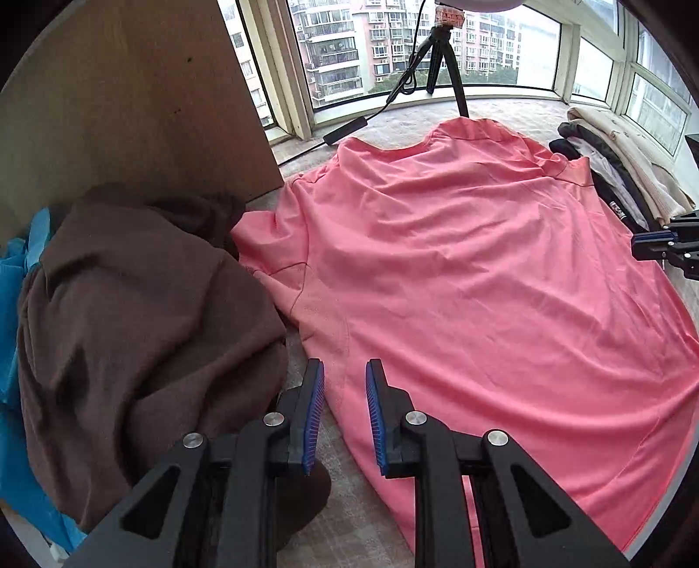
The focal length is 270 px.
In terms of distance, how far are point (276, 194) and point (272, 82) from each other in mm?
214

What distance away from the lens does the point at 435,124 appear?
0.403 metres

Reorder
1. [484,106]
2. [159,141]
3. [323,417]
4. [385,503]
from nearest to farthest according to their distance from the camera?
[385,503] < [323,417] < [159,141] < [484,106]

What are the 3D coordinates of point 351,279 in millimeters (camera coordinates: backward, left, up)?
(-235, -5, 13)

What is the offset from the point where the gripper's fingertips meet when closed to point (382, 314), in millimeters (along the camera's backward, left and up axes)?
(-88, -31, 19)

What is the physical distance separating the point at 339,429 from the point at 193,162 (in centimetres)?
34.5

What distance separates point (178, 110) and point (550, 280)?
46.4 cm

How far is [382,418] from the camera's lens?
0.263 feet

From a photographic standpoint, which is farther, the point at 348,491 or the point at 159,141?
the point at 159,141

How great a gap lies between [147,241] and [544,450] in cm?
33.2

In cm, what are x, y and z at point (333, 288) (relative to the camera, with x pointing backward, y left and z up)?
(-23.2, 1.0, 0.6)

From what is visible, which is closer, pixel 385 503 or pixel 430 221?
pixel 385 503

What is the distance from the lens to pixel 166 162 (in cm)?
26.0

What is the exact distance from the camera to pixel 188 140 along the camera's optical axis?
0.255 metres

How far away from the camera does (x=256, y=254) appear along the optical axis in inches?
9.95

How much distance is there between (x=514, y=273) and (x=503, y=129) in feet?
0.985

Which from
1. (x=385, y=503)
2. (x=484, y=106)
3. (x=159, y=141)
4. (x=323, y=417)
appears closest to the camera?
(x=385, y=503)

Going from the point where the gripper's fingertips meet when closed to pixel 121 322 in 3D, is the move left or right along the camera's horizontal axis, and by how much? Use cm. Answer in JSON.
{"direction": "left", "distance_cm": 11.1}

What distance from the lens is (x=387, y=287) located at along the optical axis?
23.0cm

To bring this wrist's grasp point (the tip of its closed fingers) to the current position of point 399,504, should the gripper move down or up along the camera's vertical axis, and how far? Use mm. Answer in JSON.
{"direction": "down", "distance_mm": 107}

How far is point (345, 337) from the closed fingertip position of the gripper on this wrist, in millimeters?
81

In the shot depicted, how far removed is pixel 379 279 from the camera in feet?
0.765

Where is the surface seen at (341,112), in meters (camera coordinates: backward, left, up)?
(-0.437, 0.008, 0.355)

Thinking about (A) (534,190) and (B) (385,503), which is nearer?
(B) (385,503)

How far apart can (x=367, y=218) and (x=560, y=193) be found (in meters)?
0.296

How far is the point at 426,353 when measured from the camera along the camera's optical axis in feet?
0.651

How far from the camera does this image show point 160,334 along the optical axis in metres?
0.110
